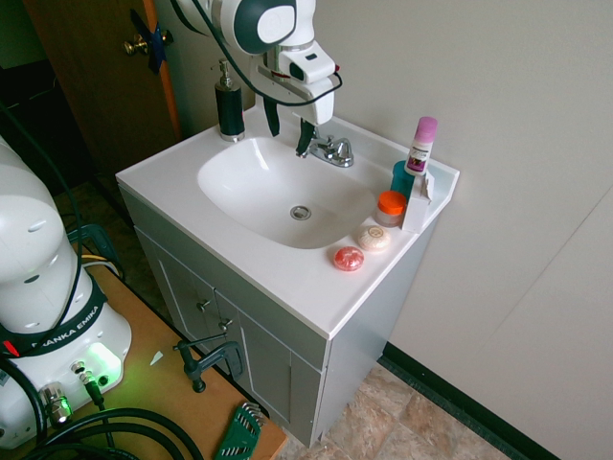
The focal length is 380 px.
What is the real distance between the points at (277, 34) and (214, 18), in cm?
8.7
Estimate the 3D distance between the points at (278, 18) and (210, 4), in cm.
9.2
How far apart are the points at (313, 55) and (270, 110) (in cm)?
17.0
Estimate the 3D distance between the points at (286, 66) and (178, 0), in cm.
17.7
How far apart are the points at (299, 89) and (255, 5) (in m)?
0.177
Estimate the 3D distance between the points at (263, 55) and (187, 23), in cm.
12.5
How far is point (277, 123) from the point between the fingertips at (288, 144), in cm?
4.9
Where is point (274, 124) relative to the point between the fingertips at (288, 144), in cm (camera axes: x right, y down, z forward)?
-2.9, -4.0, -0.4
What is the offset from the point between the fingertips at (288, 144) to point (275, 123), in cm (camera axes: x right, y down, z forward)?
-2.7, -4.2, -0.4
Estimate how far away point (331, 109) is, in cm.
64.6
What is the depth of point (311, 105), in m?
0.636
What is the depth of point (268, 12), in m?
0.494
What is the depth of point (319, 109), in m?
0.624
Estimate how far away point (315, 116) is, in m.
0.641
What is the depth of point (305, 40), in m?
0.591
